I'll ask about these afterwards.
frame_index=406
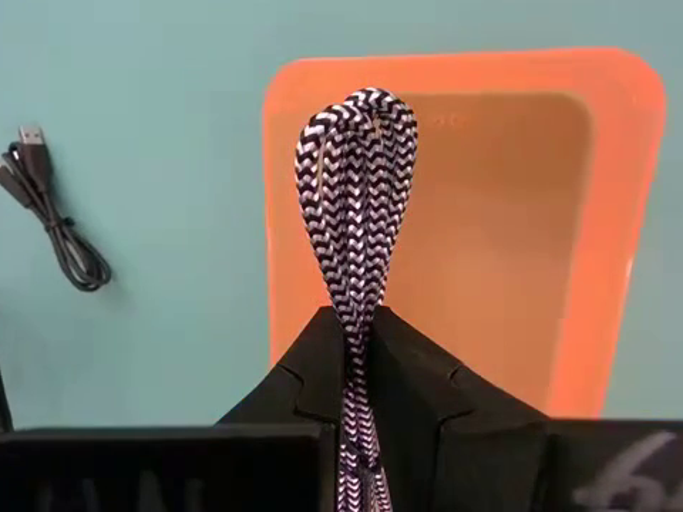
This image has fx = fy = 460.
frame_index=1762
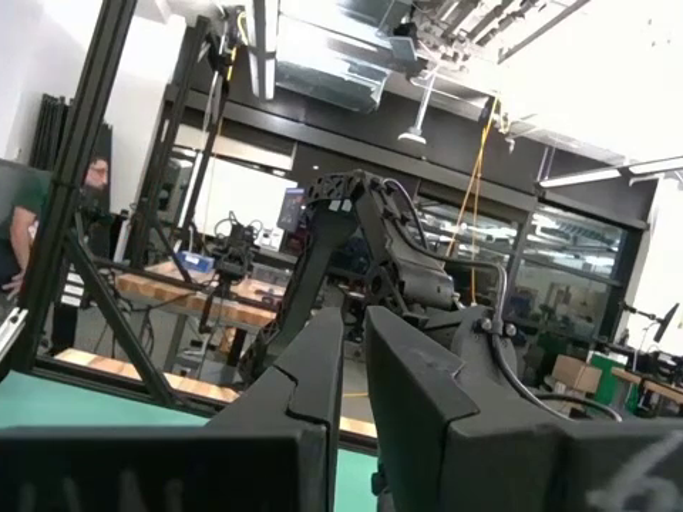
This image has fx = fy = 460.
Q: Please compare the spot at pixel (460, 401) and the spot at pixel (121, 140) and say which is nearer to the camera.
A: Going with the spot at pixel (460, 401).
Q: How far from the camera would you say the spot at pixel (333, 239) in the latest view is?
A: The camera is 65.3 centimeters from the spot at pixel (333, 239) in the latest view.
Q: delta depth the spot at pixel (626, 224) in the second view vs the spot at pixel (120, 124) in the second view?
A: Around 114.9 centimeters deeper.
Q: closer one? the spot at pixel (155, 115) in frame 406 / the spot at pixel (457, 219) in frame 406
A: Closer: the spot at pixel (457, 219) in frame 406
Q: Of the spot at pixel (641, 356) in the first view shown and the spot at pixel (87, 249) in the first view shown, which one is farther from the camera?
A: The spot at pixel (87, 249) in the first view shown is farther.
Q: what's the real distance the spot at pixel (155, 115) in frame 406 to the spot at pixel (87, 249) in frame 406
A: roughly 10.9 centimeters
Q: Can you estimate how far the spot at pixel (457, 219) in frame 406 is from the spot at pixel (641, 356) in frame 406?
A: Somewhere around 10.3 centimeters.
